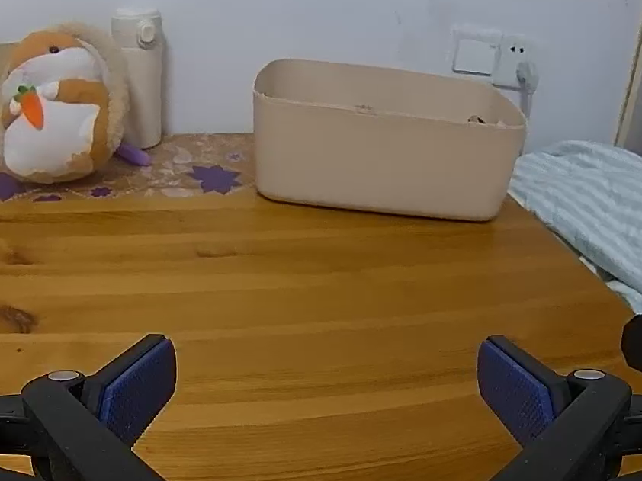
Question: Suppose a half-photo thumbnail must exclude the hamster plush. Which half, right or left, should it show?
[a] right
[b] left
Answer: a

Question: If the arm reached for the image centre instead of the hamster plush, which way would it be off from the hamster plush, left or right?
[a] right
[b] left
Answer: a

